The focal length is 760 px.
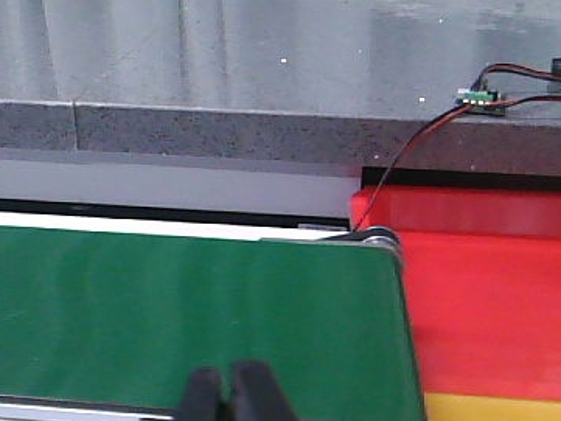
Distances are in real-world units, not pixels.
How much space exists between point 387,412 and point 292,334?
62 millimetres

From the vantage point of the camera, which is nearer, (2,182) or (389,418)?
(389,418)

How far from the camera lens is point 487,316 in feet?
1.61

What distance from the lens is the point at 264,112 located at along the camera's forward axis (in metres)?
0.56

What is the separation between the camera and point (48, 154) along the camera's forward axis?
600 millimetres

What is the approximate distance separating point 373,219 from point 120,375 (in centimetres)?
30.0

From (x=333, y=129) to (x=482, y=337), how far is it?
183 mm

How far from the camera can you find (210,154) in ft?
1.90

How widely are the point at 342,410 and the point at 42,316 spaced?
0.15m

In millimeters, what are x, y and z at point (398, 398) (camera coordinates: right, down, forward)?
(46, 74, 308)

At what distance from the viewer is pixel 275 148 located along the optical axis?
0.57 meters

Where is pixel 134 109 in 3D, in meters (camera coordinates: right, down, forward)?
(-0.110, -0.076, 0.569)

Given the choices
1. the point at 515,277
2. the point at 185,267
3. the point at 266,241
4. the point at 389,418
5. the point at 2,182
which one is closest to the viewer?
the point at 389,418

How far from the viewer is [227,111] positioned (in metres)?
0.56

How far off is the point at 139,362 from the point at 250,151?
27.9cm

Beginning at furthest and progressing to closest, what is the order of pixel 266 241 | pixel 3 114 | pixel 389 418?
pixel 3 114, pixel 266 241, pixel 389 418

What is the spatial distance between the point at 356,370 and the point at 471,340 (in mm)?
163

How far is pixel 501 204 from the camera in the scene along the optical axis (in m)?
0.58

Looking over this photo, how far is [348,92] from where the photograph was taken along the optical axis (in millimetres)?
613

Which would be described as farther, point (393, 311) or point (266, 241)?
point (266, 241)

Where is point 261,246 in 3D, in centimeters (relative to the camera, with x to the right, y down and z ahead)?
(-1.0, 2.0, 42.2)

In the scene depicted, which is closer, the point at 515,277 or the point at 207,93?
the point at 515,277

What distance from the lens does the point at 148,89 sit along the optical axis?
611 mm
